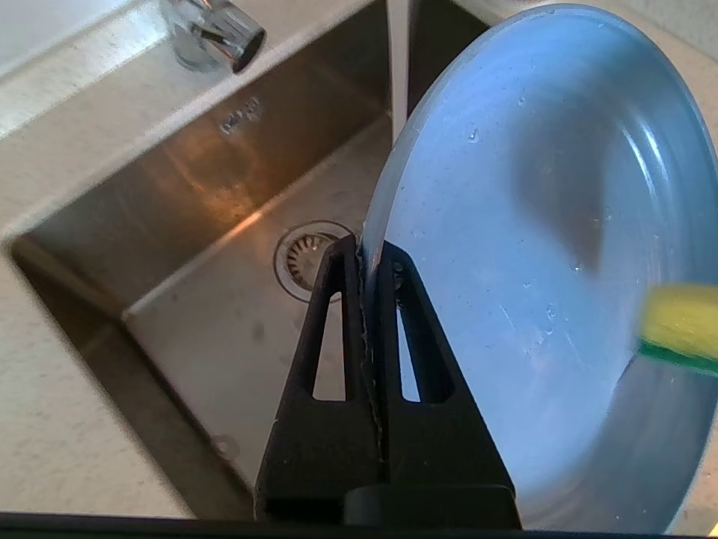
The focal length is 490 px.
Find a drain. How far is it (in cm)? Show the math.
Pixel: (307, 240)
Edge pixels: (283, 287), (325, 221)
Apparent size = √((325 − 283)² + (287 − 221)²) = 78 px
True size ≈ 10.7 cm
Depth = focal length × true size / apparent size = 490 × 10.7 / 78 = 67.2 cm
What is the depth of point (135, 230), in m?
0.516
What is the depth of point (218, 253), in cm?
63.7
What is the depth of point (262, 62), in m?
0.479
